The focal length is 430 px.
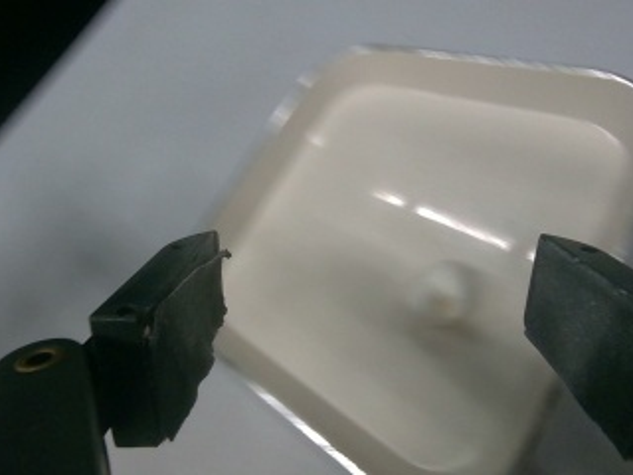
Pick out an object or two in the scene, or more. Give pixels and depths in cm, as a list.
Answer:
- tray [608, 94]: 14.0 cm

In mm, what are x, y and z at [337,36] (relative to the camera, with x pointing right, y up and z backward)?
(12, 115, -245)

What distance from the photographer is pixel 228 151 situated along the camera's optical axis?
24.3 centimetres

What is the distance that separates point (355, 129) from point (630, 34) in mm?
116

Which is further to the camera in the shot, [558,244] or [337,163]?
[337,163]

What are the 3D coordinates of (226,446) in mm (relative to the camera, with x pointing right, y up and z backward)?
(-34, -79, -164)

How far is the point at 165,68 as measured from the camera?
0.321 meters

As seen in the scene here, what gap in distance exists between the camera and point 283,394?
0.157m

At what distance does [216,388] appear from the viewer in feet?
0.582

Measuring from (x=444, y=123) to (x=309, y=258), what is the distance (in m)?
0.081

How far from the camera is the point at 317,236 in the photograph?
0.612 feet

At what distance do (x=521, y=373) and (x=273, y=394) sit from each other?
84mm

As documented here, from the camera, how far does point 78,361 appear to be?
0.204 feet

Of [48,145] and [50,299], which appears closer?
[50,299]

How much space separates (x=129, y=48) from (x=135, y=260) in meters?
0.224

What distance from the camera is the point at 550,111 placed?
0.520 ft

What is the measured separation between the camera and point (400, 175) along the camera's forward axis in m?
0.181

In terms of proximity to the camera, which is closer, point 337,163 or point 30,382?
point 30,382
